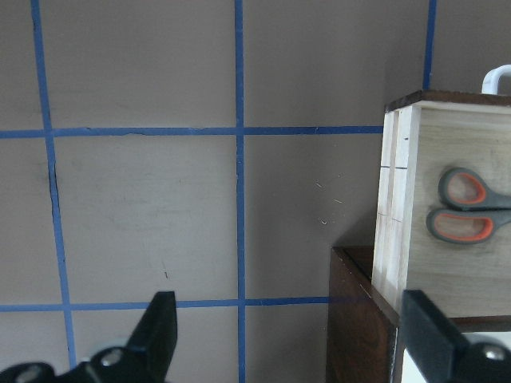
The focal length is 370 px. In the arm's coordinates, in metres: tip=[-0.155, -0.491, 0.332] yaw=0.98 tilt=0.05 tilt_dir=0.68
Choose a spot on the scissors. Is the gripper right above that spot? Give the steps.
Scissors: pixel (480, 211)
Where the gripper would land: (255, 205)
Offset right in the picture ~ 0.230 m
Offset up in the picture ~ 0.009 m
Picture right, in the arm's axes = (cos(yaw), sin(yaw)) = (cos(0.98), sin(0.98)) = (0.557, 0.830)
Picture up, in the arm's axes = (-sin(yaw), cos(yaw)) = (-0.830, 0.557)
Move = offset right * picture right + offset up * picture up = 0.230 * (0.557, 0.830) + 0.009 * (-0.830, 0.557) = (0.121, 0.196) m
New position = tip + move = (-0.155, -0.491) + (0.121, 0.196) = (-0.034, -0.295) m
Distance to move = sqrt(0.121**2 + 0.196**2) = 0.230 m
Lined up (within 0.02 m)? 0.230 >= 0.02, so no
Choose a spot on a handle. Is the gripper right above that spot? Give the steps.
Handle: pixel (464, 227)
Where the gripper would land: (255, 205)
Offset right in the picture ~ 0.213 m
Offset up in the picture ~ -0.009 m
Picture right, in the arm's axes = (cos(yaw), sin(yaw)) = (cos(0.98), sin(0.98)) = (0.557, 0.830)
Picture up, in the arm's axes = (-sin(yaw), cos(yaw)) = (-0.830, 0.557)
Move = offset right * picture right + offset up * picture up = 0.213 * (0.557, 0.830) + (-0.009) * (-0.830, 0.557) = (0.126, 0.172) m
New position = tip + move = (-0.155, -0.491) + (0.126, 0.172) = (-0.029, -0.319) m
Distance to move = sqrt(0.126**2 + 0.172**2) = 0.213 m
Lined up (within 0.02 m)? 0.213 >= 0.02, so no
